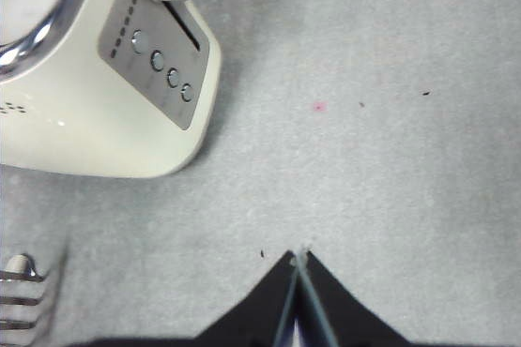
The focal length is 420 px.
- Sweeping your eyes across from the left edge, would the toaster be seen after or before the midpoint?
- Before.
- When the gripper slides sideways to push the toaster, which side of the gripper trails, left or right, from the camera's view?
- Right.
